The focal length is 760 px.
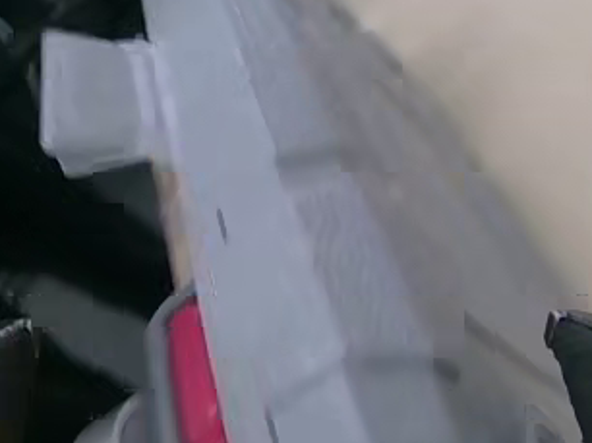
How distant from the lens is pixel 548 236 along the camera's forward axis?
0.230 m

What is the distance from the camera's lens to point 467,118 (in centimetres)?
28.8

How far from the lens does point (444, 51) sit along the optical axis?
0.323 metres

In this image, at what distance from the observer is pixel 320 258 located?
10.9 cm

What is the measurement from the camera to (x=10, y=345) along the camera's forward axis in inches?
3.50

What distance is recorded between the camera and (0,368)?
85 mm

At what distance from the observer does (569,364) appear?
93mm

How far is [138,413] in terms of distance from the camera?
0.406 metres
